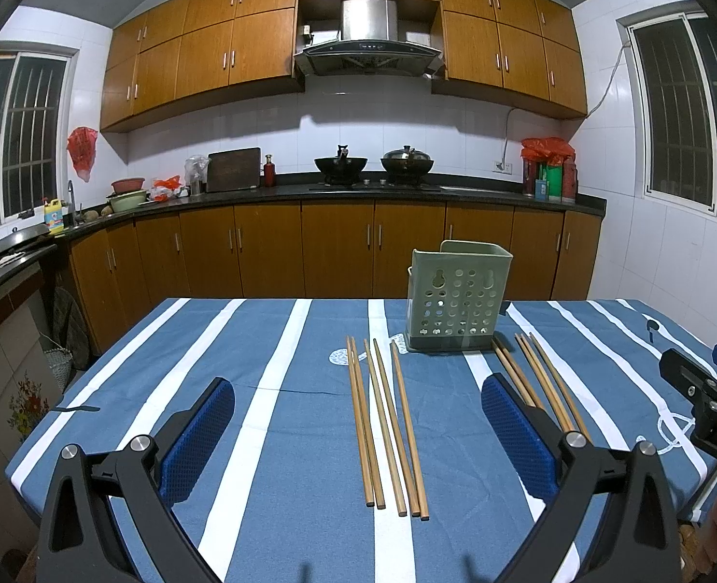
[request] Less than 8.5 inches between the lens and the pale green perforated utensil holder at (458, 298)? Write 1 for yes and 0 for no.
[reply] 0
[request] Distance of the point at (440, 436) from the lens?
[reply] Maybe 10.5 inches.
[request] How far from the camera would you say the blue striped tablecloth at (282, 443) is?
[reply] The depth is 10.1 inches.
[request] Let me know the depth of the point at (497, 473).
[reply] About 8.5 inches from the camera.
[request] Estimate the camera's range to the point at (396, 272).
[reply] Maybe 65.1 inches.
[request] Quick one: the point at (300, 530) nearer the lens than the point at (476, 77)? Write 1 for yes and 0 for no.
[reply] 1
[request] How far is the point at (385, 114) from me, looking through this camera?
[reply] The depth is 71.8 inches.
